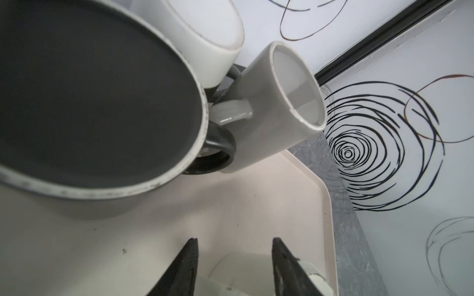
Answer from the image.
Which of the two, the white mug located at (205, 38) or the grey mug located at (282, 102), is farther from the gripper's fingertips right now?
The white mug
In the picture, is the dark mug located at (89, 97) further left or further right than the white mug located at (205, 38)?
Left
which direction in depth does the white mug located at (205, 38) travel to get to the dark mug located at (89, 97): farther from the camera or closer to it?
Closer
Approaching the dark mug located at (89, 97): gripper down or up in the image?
Up
